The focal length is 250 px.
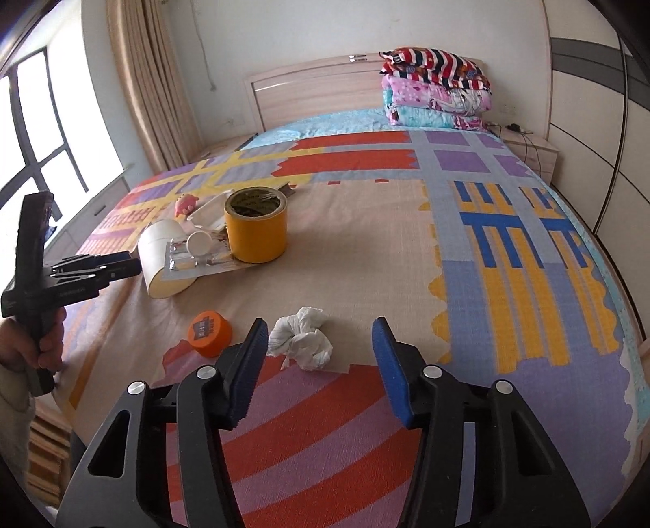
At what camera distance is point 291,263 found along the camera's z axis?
17.3cm

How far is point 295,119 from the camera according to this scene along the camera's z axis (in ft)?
4.996

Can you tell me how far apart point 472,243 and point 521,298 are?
5.3cm

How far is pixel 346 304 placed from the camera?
0.463 ft

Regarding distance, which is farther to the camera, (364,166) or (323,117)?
(323,117)

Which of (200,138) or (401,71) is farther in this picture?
(200,138)

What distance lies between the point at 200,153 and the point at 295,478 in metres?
1.998

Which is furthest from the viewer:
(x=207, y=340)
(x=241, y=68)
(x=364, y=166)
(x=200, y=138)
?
(x=200, y=138)

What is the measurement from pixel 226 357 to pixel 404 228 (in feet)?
0.478

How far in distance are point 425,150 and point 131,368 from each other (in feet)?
1.182

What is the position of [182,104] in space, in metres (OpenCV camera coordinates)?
(-1.032, -1.167, 1.304)

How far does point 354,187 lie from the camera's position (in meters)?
0.226

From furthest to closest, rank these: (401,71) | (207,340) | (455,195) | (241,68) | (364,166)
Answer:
(241,68), (401,71), (364,166), (455,195), (207,340)

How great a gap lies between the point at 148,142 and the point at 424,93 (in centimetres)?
162.1

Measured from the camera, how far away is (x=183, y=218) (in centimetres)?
25.1

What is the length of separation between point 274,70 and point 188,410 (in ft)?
5.986

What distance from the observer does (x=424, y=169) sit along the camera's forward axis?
230 millimetres

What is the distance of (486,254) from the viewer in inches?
5.70

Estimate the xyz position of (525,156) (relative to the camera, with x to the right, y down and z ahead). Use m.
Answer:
(1.274, -0.698, 1.099)

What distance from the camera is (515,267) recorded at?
0.132 m

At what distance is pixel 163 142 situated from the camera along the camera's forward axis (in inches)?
48.80

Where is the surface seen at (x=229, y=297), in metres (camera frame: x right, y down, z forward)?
(-0.066, 0.021, 0.161)
